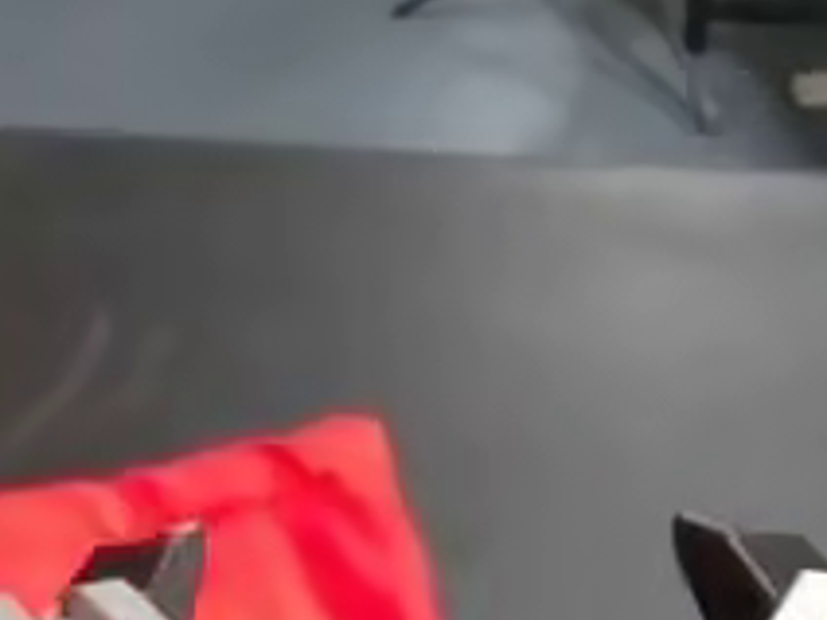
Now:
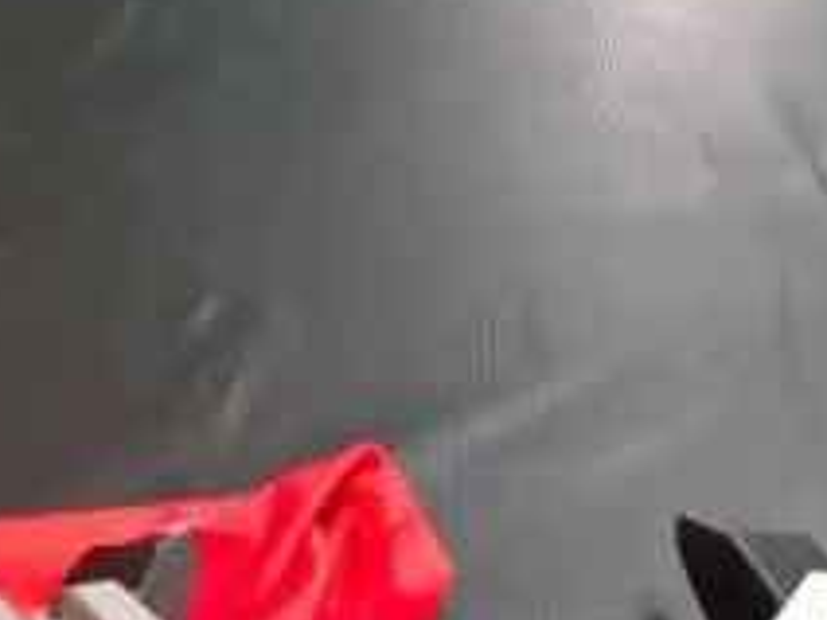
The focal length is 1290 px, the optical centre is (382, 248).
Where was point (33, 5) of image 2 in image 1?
out of view
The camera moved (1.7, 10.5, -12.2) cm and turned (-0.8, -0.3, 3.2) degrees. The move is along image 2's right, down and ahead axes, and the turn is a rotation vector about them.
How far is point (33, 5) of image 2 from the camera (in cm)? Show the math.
In image 1: out of view, so can't triangulate
Depth by eye ≈ 44.9 cm
